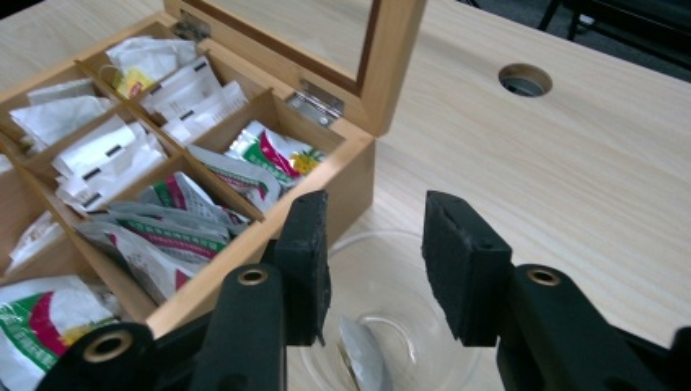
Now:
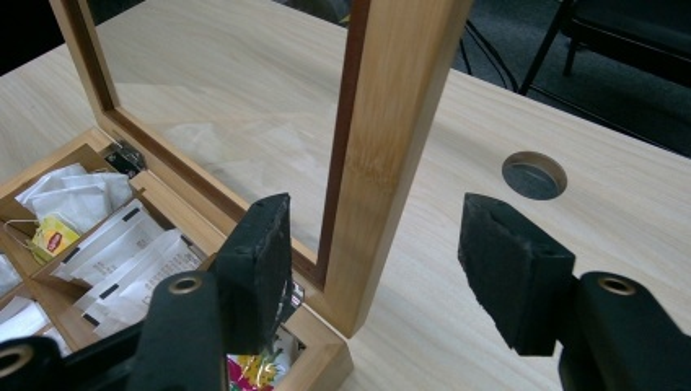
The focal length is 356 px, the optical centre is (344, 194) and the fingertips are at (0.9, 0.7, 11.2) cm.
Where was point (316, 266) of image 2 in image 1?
[356, 83]
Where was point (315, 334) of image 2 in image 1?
[352, 132]
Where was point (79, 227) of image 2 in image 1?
[154, 78]
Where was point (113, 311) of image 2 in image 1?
[190, 132]
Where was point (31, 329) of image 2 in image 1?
[127, 142]
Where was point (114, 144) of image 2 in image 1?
[181, 22]
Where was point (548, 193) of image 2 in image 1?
[536, 94]
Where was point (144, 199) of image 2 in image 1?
[210, 56]
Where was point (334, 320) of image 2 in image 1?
[366, 125]
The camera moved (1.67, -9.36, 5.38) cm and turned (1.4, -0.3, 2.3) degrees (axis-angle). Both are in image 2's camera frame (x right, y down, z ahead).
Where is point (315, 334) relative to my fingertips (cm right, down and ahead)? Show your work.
Same point in image 1: (352, 132)
Lens distortion: small
Without the rotation = (352, 132) rotated by (-1.4, 0.3, -2.3) degrees = (352, 141)
Shift in y = 141 − 334 = -193 px
Pixels from centre = 141 − 194 = -53 px
Depth = (focal length × move down − pixels from centre × move ahead) / shift = (356 × (-9.36) − (-53) × 5.38) / (-193) = (-3332.16 − (-285.14)) / (-193) = -3047.02 / (-193) = 15.8 cm
Right of the camera = (x − centre x) × depth / focal length = (315 − 344) × 15.8 / 356 = -1.3 cm
Down from the camera = (y − centre y) × depth / focal length = (334 − 194) × 15.8 / 356 = 6.2 cm
Offset = (right, down, depth) − fingertips = (-1.3, 6.2, 15.8) − (0.9, 0.7, 11.2) = (-2.2, 5.5, 4.6) cm
Between the fingers? no
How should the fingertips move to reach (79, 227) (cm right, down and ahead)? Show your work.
Same point in image 1: (154, 78)
Lens distortion: small
Without the rotation = (154, 78) rotated by (-1.4, 0.3, -2.3) degrees = (153, 95)
Shift in y = 95 − 227 = -132 px
Pixels from centre = 95 − 194 = -99 px
Depth = (focal length × move down − pixels from centre × move ahead) / shift = (356 × (-9.36) − (-99) × 5.38) / (-132) = (-3332.16 − (-532.62)) / (-132) = -2799.54 / (-132) = 21.2 cm
Right of the camera ≈ -16.0 cm
Down from the camera ≈ 2.0 cm
Offset = (right, down, depth) − fingertips = (-16.0, 2.0, 21.2) − (0.9, 0.7, 11.2) = (-16.9, 1.3, 10.0) cm
Between the fingers? no
